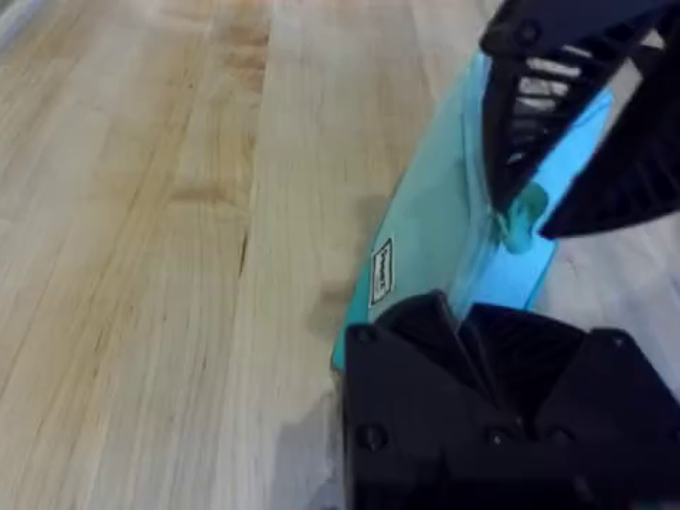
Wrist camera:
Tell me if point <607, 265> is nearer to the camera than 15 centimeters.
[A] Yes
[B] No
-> B
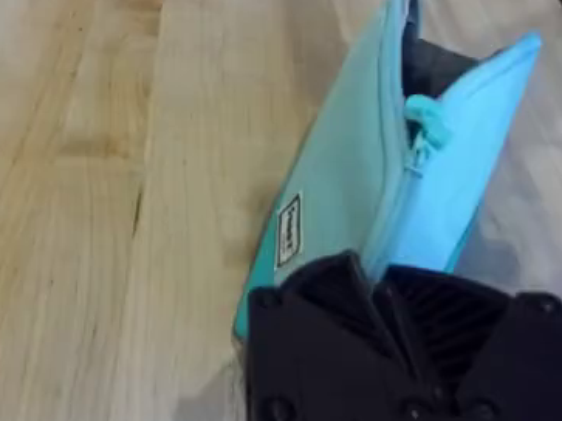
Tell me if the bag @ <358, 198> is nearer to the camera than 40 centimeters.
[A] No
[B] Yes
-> B
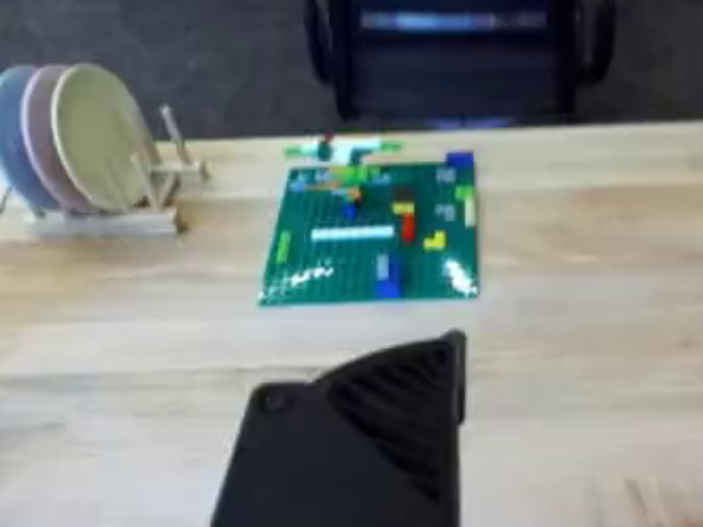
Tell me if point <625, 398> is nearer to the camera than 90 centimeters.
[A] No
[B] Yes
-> B
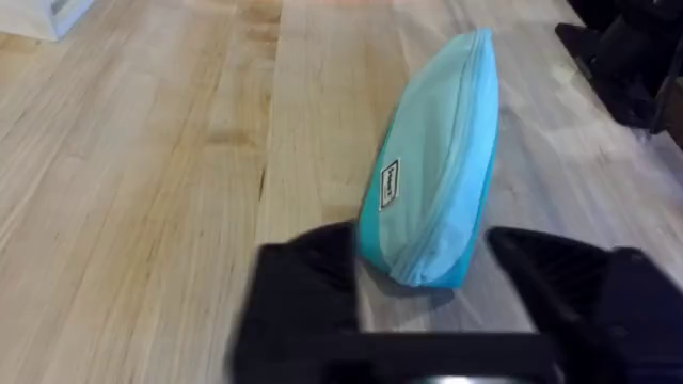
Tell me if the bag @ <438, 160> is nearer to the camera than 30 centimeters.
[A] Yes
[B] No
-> A
